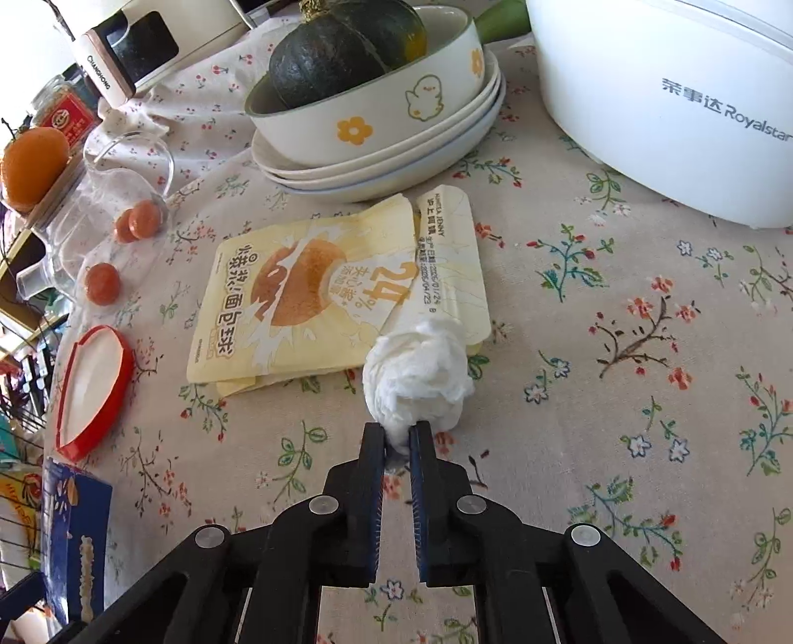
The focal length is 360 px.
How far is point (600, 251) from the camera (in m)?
0.147
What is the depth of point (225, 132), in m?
0.333
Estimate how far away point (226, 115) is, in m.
0.317
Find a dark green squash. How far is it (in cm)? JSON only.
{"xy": [342, 50], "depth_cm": 14.3}
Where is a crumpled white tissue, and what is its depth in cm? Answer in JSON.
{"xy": [422, 372], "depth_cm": 11.3}
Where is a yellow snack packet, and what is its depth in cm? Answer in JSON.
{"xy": [337, 296], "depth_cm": 15.8}
